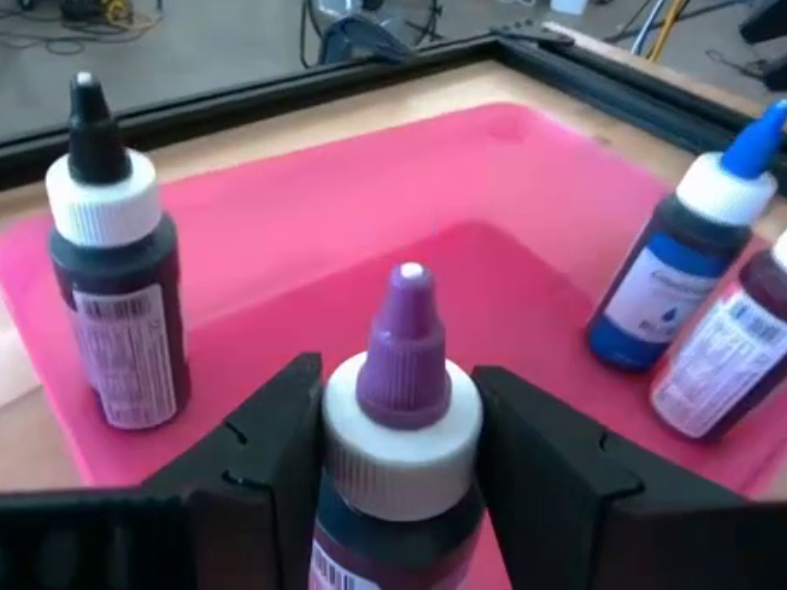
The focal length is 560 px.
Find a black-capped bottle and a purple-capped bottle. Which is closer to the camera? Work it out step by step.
Black-capped bottle: pixel (116, 280), depth ≈ 14.9 cm
Purple-capped bottle: pixel (399, 435), depth ≈ 8.6 cm
Comparison: 8.6 < 14.9
Answer: purple-capped bottle
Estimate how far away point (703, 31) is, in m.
2.314
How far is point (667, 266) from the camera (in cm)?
21.5
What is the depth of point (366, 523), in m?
0.092
